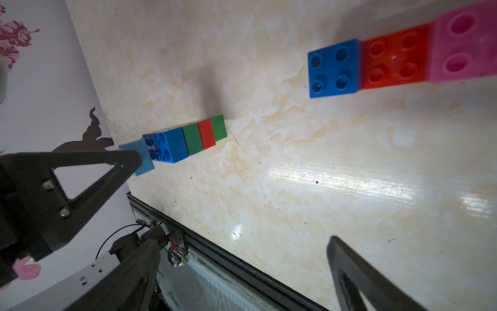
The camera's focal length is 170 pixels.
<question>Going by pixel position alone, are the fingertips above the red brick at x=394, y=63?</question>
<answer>no</answer>
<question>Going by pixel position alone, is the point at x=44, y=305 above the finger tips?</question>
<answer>no</answer>
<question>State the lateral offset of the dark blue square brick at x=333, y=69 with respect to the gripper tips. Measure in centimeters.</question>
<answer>right by 6.2</answer>
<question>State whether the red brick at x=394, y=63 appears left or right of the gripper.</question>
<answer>right</answer>
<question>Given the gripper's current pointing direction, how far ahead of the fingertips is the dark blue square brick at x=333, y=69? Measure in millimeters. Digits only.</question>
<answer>69</answer>
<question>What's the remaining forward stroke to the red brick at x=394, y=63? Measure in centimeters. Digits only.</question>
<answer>6.5</answer>
